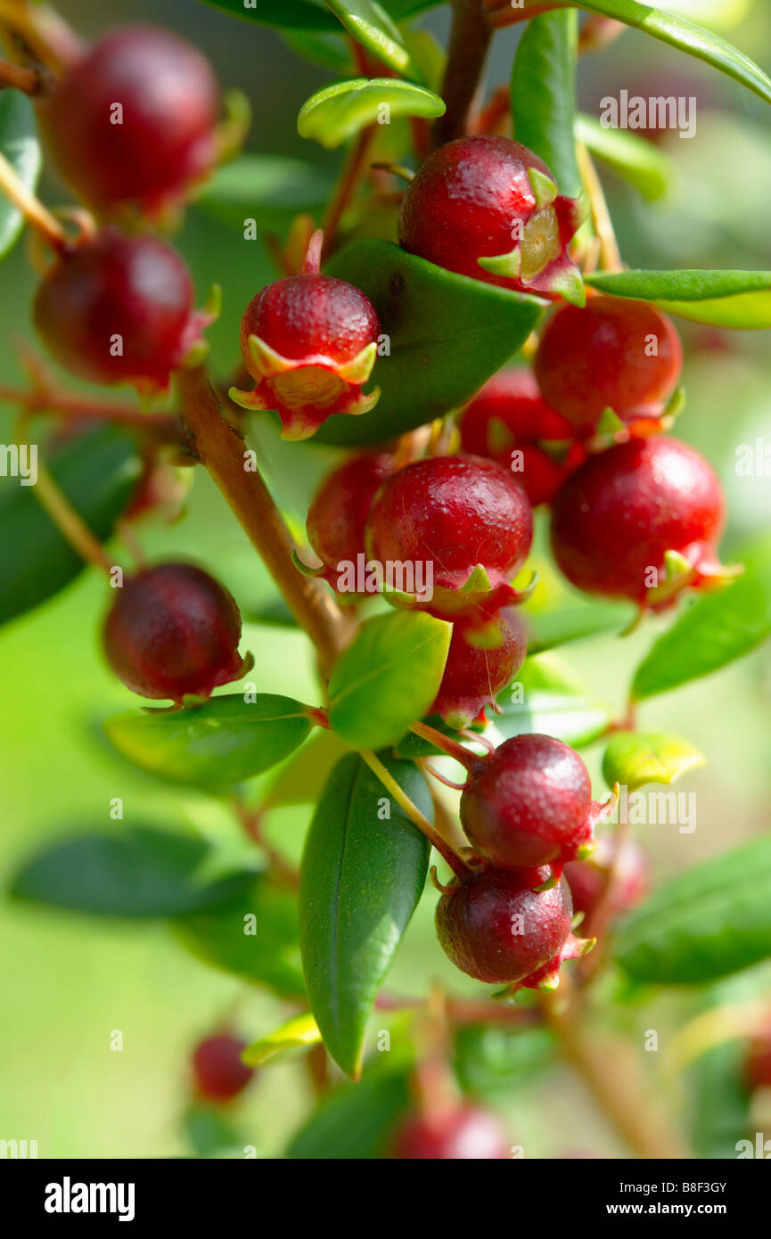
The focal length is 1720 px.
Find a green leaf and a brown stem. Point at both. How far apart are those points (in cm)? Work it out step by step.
Green leaf: at (357, 898), depth ≈ 9.6 cm
Brown stem: at (257, 512), depth ≈ 9.9 cm
Gap in the image plane ≈ 2.2 cm
Depth gap = 9.9 - 9.6 = 0.3 cm
Straight-line distance = √(gap in the image plane² + depth gap²) = √(2.2² + 0.3²) = 2.2 cm
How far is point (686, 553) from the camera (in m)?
0.11
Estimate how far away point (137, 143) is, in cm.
12.4
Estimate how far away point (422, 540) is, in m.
0.09
